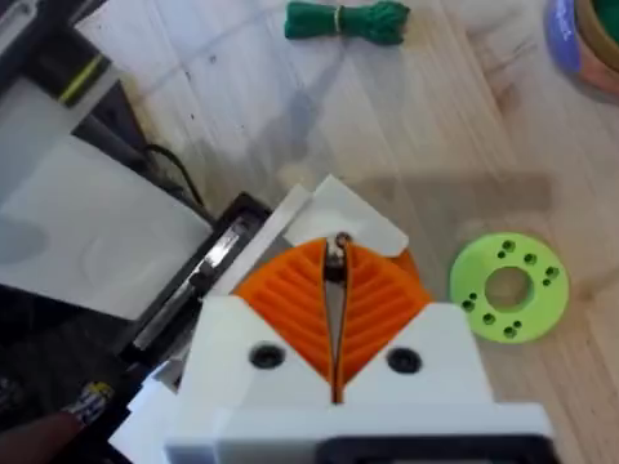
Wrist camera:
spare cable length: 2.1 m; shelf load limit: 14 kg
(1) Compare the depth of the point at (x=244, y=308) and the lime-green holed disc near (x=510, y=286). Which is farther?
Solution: the lime-green holed disc near (x=510, y=286)
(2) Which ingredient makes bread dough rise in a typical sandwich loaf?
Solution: Yeast
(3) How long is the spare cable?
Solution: The spare cable is 2.1 m long.
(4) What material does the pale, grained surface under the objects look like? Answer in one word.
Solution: Wood
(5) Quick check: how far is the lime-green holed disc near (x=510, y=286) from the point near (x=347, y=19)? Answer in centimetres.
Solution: 25.3 centimeters
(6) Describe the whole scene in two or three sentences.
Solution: A white gripper with ridged orange fingers hangs over a light wooden surface. A bright green disc with holes lies to its right, and a dark green bundle held by a band is near the top. Part of a roll-like object shows in the top right corner, and dark and white equipment fills the left side.
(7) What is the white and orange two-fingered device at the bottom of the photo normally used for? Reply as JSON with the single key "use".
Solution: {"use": "gripping and picking up objects"}
